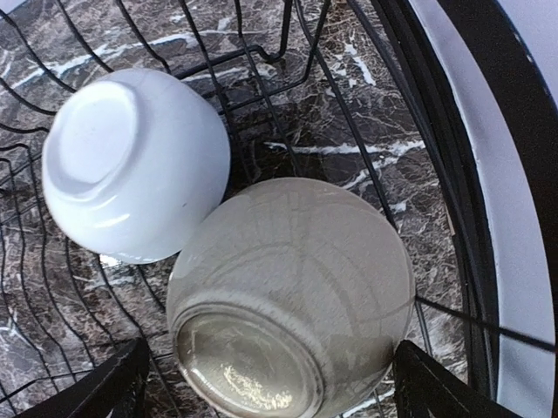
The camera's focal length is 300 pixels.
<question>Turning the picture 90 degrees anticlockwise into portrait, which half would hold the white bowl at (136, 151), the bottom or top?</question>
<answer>bottom</answer>
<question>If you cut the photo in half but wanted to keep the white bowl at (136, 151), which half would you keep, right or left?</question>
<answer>left</answer>
